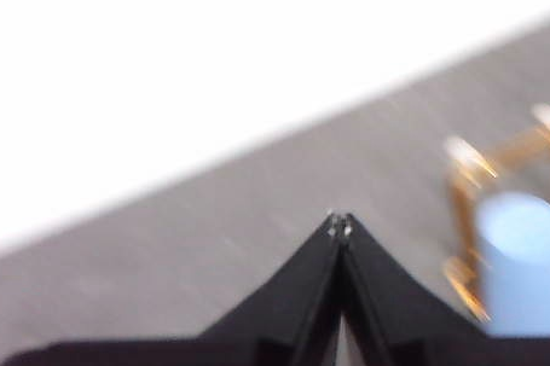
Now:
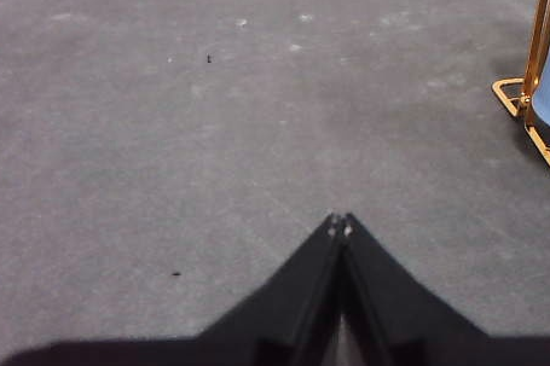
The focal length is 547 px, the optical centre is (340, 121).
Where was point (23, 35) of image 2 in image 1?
[54, 321]
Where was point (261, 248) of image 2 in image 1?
out of view
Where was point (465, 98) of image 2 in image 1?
hidden
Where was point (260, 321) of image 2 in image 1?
on the gripper
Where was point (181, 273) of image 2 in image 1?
out of view
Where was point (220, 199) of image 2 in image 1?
out of view
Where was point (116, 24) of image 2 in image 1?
[126, 283]
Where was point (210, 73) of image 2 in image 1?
hidden
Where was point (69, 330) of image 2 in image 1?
out of view
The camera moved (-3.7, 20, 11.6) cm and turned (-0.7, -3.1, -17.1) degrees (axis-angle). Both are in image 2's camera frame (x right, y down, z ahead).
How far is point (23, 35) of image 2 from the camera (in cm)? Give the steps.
In image 1: (54, 321)
Lens distortion: small
Corrected for the turn = (54, 321) rotated by (0.7, 3.1, 17.1) degrees = (48, 222)
Parallax in y = 222 - 35 = 187 px
Pixels from centre = 222 - 121 = 101 px
Depth = (focal length × move down - pixels from centre × move ahead) / parallax = (547 × 20 - 101 × 11.6) / 187 = (10940 - 1171.6) / 187 = 9768.4 / 187 = 52.2 cm
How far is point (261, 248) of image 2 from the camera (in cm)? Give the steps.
In image 1: out of view, so can't triangulate
Depth by eye ≈ 28.7 cm
